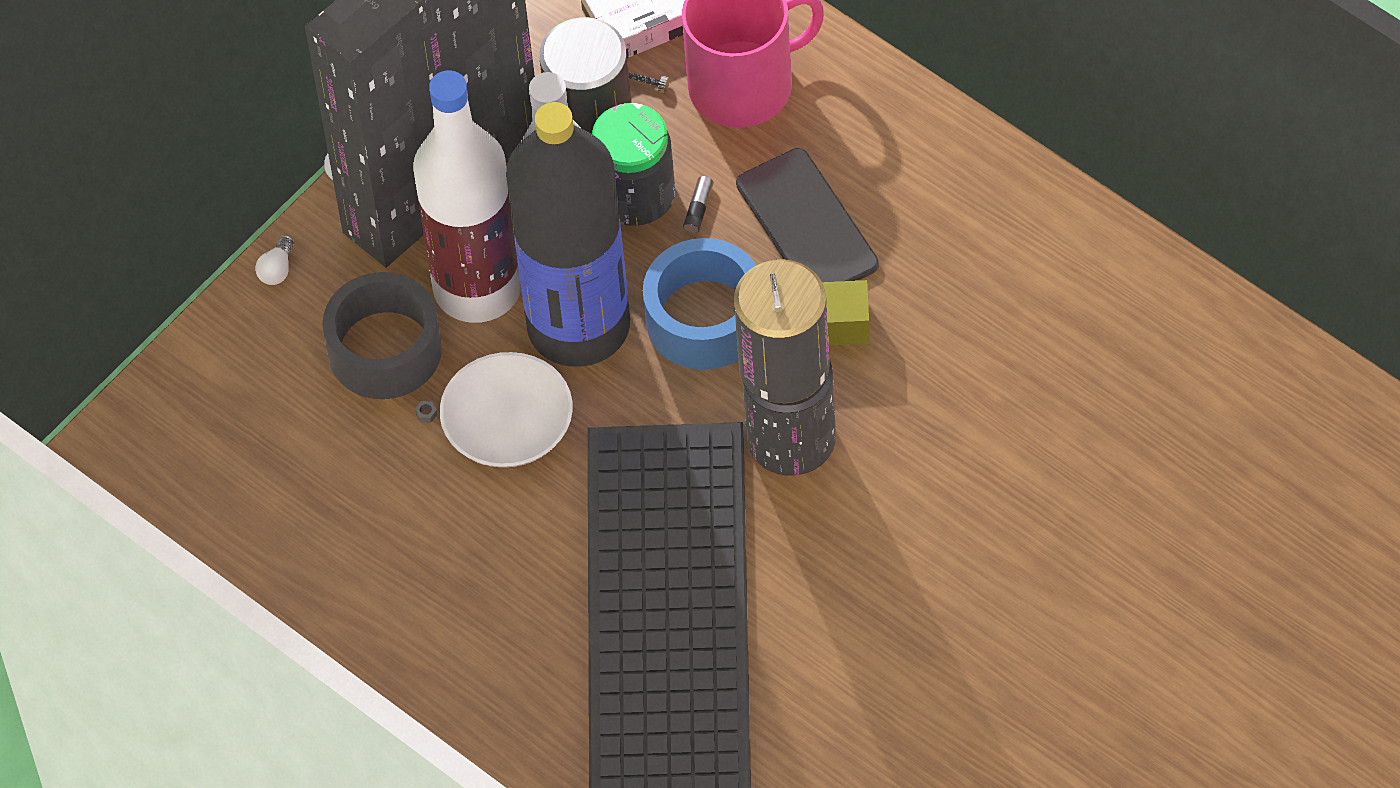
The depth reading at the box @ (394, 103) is 4.79 meters.
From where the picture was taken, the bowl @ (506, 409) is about 4.88 meters away.
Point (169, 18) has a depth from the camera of 5.33 meters.
